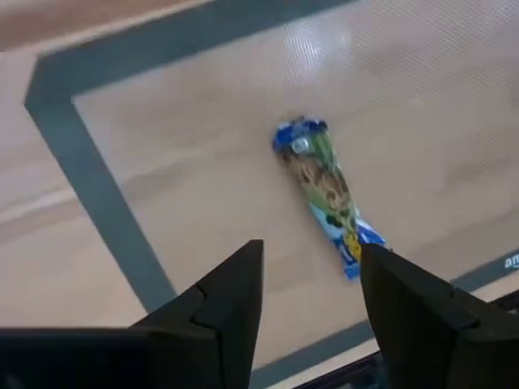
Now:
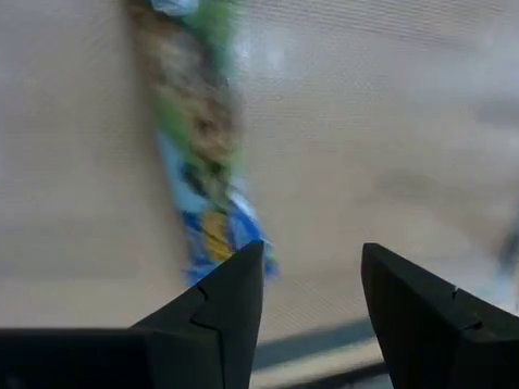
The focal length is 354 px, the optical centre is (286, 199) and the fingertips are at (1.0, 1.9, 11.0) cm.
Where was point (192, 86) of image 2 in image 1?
[322, 179]
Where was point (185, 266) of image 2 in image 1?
[342, 268]
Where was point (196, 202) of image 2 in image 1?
[339, 232]
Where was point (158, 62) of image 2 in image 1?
[302, 173]
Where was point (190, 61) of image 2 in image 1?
[318, 169]
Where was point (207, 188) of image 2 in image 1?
[342, 223]
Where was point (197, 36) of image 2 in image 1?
[318, 156]
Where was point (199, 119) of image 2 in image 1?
[329, 193]
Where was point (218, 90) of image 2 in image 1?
[335, 176]
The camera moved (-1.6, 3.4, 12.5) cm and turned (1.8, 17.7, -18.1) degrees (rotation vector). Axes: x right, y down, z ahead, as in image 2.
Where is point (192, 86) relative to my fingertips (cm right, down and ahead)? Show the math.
Same point in image 1: (322, 179)
Lens distortion: small
With the camera's turn undone = (322, 179) rotated by (-1.8, -17.7, 18.1) degrees = (216, 185)
Shift in y = 185 - 86 = 99 px
Pixels from centre = 185 - 199 = -14 px
Depth = (focal length * move down - pixels from centre * move ahead) / shift = (354 * 3.4 - (-14) * 12.5) / 99 = (1203.6 - (-175)) / 99 = 1378.6 / 99 = 13.9 cm
Right of the camera = (x - centre x) * depth / focal length = (192 - 286) * 13.9 / 354 = -3.7 cm
Down from the camera = (y - centre y) * depth / focal length = (86 - 199) * 13.9 / 354 = -4.4 cm
From the fingertips = (right, down, depth) - fingertips = (-3.7, -4.4, 13.9) - (1.0, 1.9, 11.0) = (-4.7, -6.3, 2.9) cm
Would the fingertips close on that exact spot? no
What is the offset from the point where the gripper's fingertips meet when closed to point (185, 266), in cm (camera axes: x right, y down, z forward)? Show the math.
Same point in image 1: (342, 268)
Lens distortion: small
With the camera's turn undone = (342, 268) rotated by (-1.8, -17.7, 18.1) degrees = (207, 277)
Shift in x = 207 - 185 = 22 px
Pixels from centre = 207 - 286 = -79 px
Depth = (focal length * move right - pixels from centre * move ahead) / shift = (354 * (-1.6) - (-79) * 12.5) / 22 = (-566.4 - (-987.5)) / 22 = 421.1 / 22 = 19.1 cm
Right of the camera = (x - centre x) * depth / focal length = (185 - 286) * 19.1 / 354 = -5.4 cm
Down from the camera = (y - centre y) * depth / focal length = (266 - 199) * 19.1 / 354 = 3.6 cm
From the fingertips = (right, down, depth) - fingertips = (-5.4, 3.6, 19.1) - (1.0, 1.9, 11.0) = (-6.4, 1.7, 8.1) cm
Would the fingertips close on that exact spot? no
